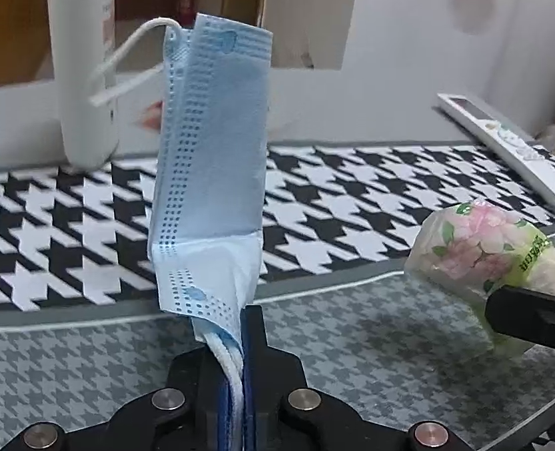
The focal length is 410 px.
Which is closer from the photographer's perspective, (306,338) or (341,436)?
(341,436)

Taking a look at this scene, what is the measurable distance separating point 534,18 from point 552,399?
6.020 feet

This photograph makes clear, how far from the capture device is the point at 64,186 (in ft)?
0.742

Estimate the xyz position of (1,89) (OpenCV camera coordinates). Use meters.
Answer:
(-0.265, -0.132, 0.317)

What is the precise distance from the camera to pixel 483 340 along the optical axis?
0.188 m

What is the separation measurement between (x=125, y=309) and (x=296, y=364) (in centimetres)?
10.4

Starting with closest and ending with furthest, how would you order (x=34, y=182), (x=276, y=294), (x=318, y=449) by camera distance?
(x=318, y=449), (x=276, y=294), (x=34, y=182)

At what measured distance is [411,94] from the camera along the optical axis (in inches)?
17.08

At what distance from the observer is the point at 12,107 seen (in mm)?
294

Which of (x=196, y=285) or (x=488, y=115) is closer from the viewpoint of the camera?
(x=196, y=285)

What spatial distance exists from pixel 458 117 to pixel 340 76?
140mm

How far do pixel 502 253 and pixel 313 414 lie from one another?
10.1cm

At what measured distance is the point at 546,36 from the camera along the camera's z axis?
57.16 inches

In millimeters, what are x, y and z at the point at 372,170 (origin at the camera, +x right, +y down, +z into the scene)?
(70, -39, 293)

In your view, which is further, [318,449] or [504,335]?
[504,335]

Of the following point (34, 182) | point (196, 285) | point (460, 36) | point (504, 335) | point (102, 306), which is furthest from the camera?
point (460, 36)

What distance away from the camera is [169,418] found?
7.4cm

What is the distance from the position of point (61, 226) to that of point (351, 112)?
26.9 cm

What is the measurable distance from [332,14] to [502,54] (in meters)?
0.785

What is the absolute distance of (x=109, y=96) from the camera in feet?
0.732

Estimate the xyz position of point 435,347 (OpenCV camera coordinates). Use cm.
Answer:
(7.7, 5.8, 18.1)

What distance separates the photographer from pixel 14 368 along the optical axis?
0.443 feet

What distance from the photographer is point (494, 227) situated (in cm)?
13.9
